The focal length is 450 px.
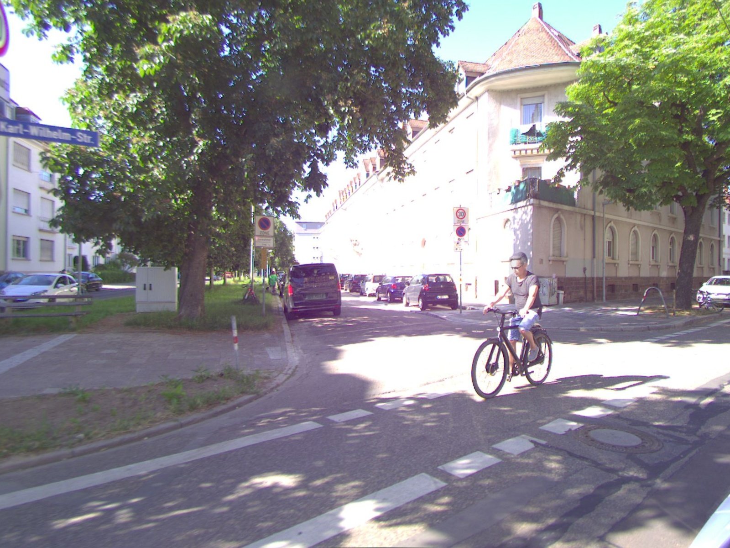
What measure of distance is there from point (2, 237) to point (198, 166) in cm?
3064

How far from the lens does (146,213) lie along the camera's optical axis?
11379mm

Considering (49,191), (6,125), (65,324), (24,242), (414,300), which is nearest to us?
(6,125)

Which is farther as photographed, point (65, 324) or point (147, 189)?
point (65, 324)

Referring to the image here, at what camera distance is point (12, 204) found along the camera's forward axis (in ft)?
109

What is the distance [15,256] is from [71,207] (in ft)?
102

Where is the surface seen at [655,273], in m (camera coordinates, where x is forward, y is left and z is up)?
(25.83, -17.01, 0.03)

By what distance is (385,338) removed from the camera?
10.8 metres

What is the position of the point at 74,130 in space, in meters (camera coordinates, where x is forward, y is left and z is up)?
(4.47, 2.80, 1.33)

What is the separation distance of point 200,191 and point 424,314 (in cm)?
845

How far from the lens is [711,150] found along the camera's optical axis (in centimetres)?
1602

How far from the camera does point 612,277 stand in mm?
21975

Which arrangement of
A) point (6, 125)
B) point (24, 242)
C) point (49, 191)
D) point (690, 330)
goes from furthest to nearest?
point (24, 242) → point (690, 330) → point (49, 191) → point (6, 125)

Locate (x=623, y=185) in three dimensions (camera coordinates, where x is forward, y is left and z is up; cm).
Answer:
(1408, -824, 271)

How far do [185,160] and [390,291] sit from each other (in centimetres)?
1501

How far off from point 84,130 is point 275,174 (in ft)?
19.3

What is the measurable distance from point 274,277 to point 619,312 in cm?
2172

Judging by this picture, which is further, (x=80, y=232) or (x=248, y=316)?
(x=248, y=316)

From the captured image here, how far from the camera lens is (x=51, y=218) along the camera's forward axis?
1100cm

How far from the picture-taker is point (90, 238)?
11.8 metres

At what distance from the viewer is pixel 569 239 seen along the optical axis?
19358 millimetres

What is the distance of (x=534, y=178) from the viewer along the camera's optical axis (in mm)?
17967

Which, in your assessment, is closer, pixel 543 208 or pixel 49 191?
pixel 49 191
